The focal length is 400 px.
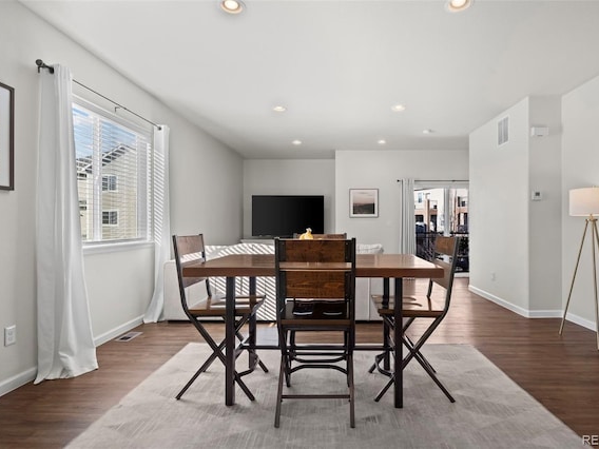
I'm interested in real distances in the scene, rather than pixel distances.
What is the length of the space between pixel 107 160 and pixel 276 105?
6.79 ft

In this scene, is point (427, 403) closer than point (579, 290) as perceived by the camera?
Yes

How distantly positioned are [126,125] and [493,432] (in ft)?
13.1

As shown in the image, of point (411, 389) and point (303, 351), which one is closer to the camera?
point (411, 389)

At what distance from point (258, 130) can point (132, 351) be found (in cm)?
391

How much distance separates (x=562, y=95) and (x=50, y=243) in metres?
5.30

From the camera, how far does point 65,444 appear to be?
6.36ft

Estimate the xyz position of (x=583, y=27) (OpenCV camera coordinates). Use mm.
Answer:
(2113, -1462, 2881)

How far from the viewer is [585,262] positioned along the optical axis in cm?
409

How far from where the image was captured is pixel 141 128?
14.4ft

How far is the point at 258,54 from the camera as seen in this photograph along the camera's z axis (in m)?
3.39

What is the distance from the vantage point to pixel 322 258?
210cm

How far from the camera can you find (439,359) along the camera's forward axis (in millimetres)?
3102

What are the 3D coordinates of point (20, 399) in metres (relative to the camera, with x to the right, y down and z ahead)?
(-1.68, 1.06, 2.46)

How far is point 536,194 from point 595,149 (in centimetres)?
80

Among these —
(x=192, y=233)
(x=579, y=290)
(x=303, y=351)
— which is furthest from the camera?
(x=192, y=233)

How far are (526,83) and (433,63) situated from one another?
1.29 metres

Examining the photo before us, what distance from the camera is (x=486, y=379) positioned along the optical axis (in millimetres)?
2664

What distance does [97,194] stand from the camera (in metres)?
3.70

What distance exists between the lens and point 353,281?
2.05 m

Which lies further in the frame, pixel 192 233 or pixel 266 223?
pixel 266 223

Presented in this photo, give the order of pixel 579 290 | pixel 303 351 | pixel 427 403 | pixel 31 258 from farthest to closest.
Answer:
pixel 579 290, pixel 303 351, pixel 31 258, pixel 427 403

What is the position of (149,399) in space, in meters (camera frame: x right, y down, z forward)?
(-0.90, 1.05, 2.42)
